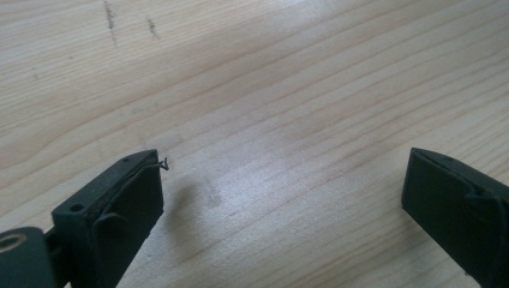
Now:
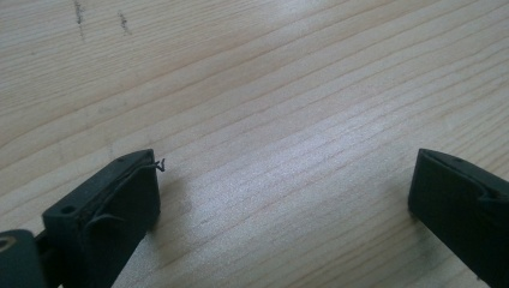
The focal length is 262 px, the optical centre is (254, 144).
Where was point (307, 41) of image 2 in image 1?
[326, 44]
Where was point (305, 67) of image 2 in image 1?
[324, 70]
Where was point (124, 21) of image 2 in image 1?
[152, 25]
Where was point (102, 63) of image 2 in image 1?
[134, 66]
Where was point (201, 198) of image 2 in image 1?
[229, 193]
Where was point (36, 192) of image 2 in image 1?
[80, 186]
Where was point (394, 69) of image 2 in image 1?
[410, 71]
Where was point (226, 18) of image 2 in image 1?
[248, 22]
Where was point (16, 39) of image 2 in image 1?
[55, 44]
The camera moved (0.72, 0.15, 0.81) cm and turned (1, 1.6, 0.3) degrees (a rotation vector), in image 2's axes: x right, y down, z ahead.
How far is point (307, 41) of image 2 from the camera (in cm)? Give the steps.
Same point in image 1: (326, 44)
Lens distortion: small
With the camera's turn undone = (326, 44) rotated by (-1, -1.6, -0.3) degrees = (317, 50)
Disparity in x = 317 − 307 = 10 px
Pixels from centre = 317 − 254 = 63 px
Depth = (focal length × move right − pixels from centre × move ahead) ÷ disparity = (262 × 0.72 − 63 × 0.81) ÷ 10 = (188.64 − 51.03) ÷ 10 = 137.61 ÷ 10 = 13.8 cm
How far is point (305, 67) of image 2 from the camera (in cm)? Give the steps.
Same point in image 1: (324, 70)
Lens distortion: small
With the camera's turn undone = (324, 70) rotated by (-1, -1.6, -0.3) degrees = (316, 75)
Disparity in x = 316 − 305 = 11 px
Pixels from centre = 316 − 254 = 62 px
Depth = (focal length × move right − pixels from centre × move ahead) ÷ disparity = (262 × 0.72 − 62 × 0.81) ÷ 11 = (188.64 − 50.22) ÷ 11 = 138.42 ÷ 11 = 12.6 cm
